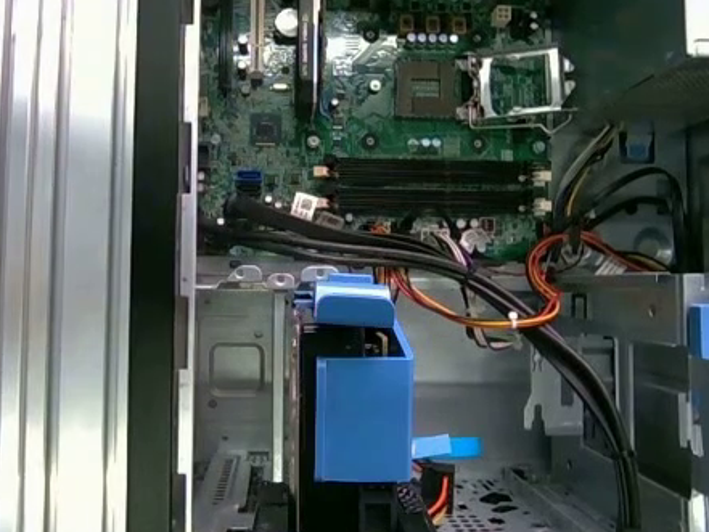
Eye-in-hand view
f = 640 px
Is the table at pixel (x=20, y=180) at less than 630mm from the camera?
Yes
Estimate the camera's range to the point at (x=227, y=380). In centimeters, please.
43.5cm
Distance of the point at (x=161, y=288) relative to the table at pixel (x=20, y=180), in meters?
0.234m
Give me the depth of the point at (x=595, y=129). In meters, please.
0.455m
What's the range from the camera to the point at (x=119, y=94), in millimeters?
438mm
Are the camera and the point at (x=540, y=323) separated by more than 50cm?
No
